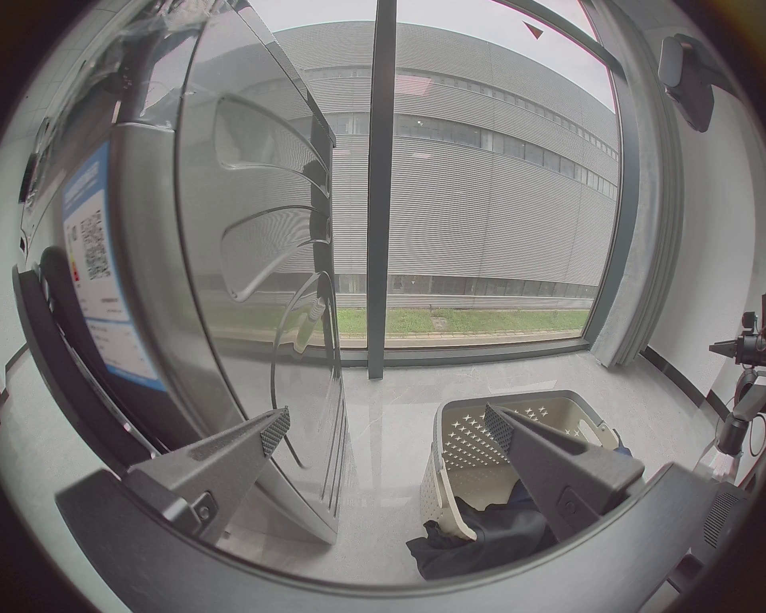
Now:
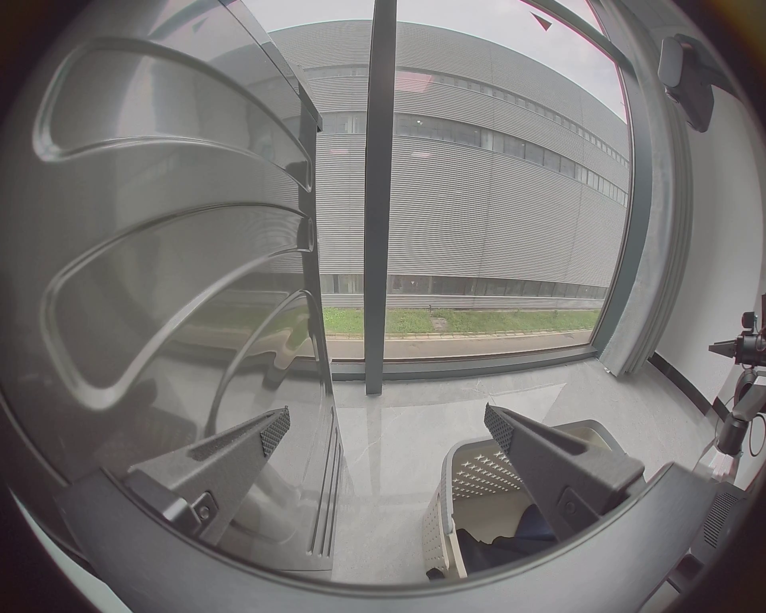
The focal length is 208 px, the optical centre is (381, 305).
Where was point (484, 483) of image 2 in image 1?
[475, 451]
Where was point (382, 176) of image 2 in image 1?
[383, 181]
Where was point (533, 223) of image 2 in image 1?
[522, 222]
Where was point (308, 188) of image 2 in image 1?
[327, 193]
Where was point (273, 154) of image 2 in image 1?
[309, 169]
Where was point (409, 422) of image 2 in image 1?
[408, 402]
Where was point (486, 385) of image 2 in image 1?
[480, 372]
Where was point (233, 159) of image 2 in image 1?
[291, 175]
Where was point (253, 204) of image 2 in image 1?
[300, 205]
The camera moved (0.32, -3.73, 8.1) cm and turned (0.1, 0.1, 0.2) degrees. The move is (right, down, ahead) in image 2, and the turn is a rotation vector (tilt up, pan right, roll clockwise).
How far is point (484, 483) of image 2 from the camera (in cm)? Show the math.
Same point in image 1: (475, 451)
Lens distortion: too large to triangulate
Estimated depth ≈ 37.7 cm
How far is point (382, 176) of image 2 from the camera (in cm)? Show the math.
Same point in image 1: (383, 181)
Lens distortion: too large to triangulate
Estimated depth ≈ 50.2 cm
